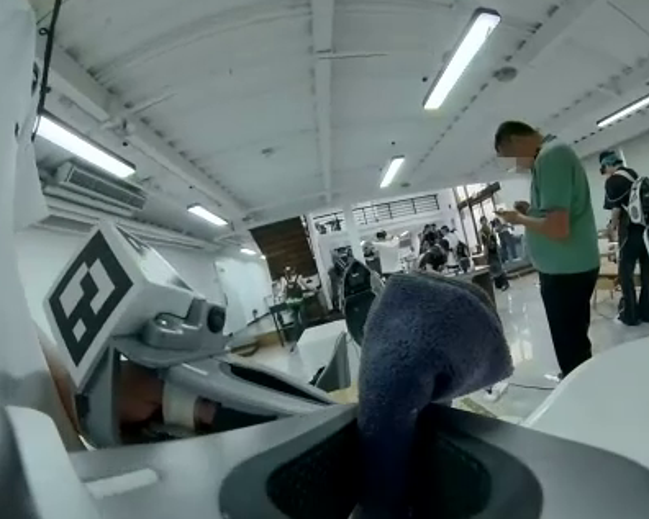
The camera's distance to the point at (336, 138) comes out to 11 feet.
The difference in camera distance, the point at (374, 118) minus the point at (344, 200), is -7 feet.
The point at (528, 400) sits 4 feet from the camera.
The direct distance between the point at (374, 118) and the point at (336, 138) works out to 2 feet.
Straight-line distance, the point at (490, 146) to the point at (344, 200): 10 feet.
